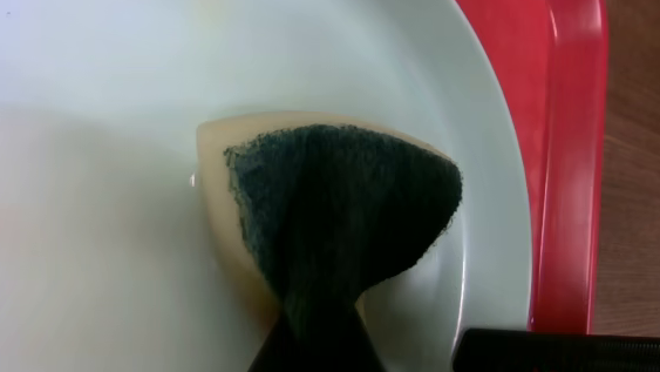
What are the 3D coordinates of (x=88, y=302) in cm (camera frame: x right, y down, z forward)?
(-5.1, 2.4, 7.7)

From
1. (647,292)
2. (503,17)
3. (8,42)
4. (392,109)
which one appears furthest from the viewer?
(647,292)

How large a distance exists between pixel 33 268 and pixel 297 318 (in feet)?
0.174

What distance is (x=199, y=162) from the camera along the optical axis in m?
0.090

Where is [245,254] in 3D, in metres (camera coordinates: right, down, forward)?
(-0.019, 0.016, 0.086)

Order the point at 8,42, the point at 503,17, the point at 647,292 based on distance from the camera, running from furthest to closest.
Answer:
the point at 647,292 → the point at 503,17 → the point at 8,42

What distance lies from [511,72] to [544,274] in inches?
3.29

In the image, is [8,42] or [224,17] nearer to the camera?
[8,42]

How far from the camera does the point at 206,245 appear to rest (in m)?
0.089

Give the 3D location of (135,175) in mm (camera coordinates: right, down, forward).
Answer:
(-44, -2, 84)

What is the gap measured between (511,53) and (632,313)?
160 mm

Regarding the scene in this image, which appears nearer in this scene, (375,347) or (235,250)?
(235,250)

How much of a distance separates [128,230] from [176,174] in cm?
1.6

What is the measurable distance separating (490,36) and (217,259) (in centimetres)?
13.2

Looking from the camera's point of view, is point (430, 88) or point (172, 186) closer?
point (172, 186)

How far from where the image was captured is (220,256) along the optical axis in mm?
90

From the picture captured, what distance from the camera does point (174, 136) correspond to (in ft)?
0.288

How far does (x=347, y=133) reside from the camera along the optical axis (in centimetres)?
7.9

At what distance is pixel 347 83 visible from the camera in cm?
11.0

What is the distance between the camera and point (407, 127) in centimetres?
12.1

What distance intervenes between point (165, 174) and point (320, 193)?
3.8 centimetres

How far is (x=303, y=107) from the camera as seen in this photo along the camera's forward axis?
0.104 metres

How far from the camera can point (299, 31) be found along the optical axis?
0.336 ft
